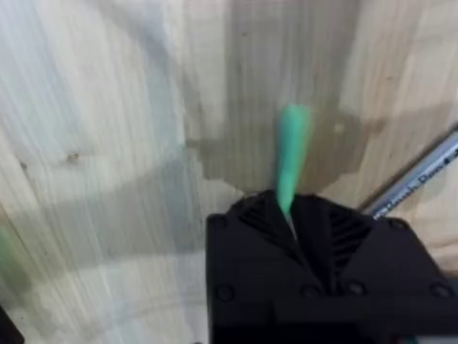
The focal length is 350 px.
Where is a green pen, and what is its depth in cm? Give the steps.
Pixel: (293, 152)
Edges: (276, 164), (302, 168)
Size in the image = √((302 - 276)² + (168 - 164)²) = 26 px
Physical size ≈ 1.5 cm
Depth = focal length · physical size / size in the image = 350 · 1.5 / 26 = 20.2 cm
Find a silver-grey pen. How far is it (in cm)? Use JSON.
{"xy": [427, 171], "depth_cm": 19.5}
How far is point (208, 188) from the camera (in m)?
0.201
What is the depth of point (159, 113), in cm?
17.3
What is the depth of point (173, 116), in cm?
17.4
